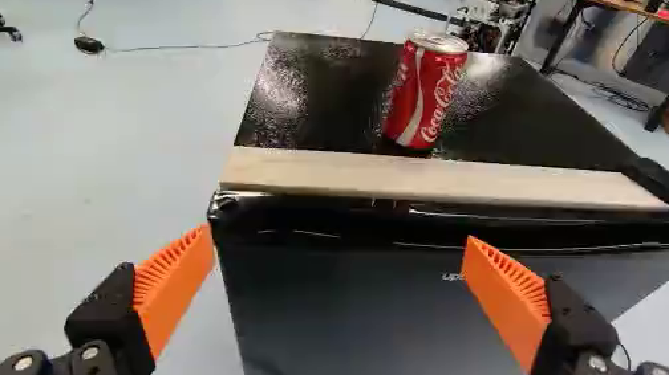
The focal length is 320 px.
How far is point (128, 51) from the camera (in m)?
2.15
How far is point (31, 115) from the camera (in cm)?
148.8
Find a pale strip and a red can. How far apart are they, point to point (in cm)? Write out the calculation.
Pale strip: at (436, 175), depth ≈ 30.8 cm
Red can: at (426, 96), depth ≈ 28.9 cm
Difference across the image ≈ 7.4 cm
Depth difference = 30.8 − 28.9 = 1.9 cm
Straight-line distance = √(difference across the image² + depth difference²) = √(7.4² + 1.9²) = 7.6 cm
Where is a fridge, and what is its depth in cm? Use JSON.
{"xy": [349, 326], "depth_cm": 36.1}
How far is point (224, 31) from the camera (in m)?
2.64
